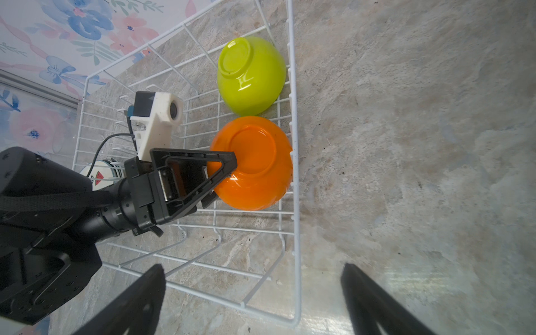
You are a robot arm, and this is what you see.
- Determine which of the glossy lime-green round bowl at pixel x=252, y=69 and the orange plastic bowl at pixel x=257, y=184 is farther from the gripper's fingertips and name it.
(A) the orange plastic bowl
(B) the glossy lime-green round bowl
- B
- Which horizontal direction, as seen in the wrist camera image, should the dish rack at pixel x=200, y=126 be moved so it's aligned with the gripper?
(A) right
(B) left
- A
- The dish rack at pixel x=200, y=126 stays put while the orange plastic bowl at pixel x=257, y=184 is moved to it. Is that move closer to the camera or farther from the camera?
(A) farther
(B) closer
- A
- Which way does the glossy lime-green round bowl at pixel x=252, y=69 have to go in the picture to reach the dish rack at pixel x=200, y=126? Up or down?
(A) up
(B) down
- B
